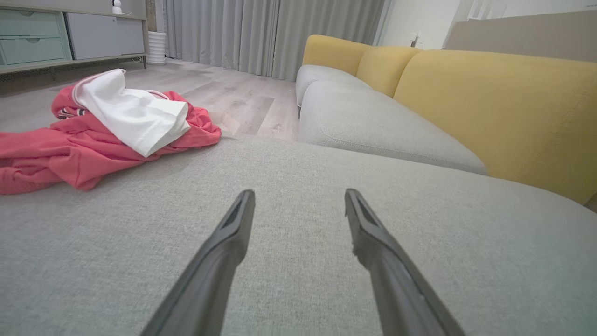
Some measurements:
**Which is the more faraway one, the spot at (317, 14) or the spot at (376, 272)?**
the spot at (317, 14)

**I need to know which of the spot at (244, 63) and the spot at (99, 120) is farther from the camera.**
the spot at (244, 63)

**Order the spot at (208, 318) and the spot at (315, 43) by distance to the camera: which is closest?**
the spot at (208, 318)

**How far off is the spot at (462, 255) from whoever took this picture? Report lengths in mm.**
235 mm

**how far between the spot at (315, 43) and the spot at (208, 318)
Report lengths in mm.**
3001 mm

